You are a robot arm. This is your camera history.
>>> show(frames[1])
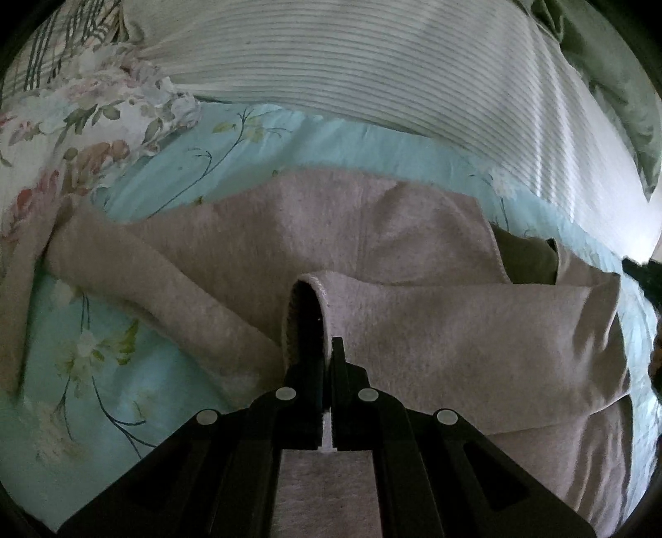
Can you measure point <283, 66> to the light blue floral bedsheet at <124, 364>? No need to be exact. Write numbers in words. Fourteen inches.
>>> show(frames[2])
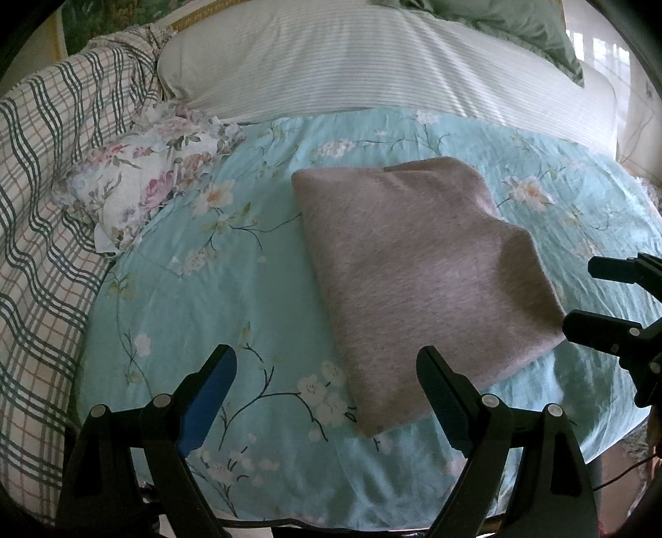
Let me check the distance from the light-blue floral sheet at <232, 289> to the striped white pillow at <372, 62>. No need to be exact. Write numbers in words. Twenty-two inches.
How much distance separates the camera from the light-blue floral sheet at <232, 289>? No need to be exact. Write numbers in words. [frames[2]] Eleven inches.
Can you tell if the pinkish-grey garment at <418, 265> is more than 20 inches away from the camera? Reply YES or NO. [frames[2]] NO.
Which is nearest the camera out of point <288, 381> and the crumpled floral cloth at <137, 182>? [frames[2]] Point <288, 381>.
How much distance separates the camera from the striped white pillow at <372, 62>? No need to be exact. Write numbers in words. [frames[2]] Sixteen inches.
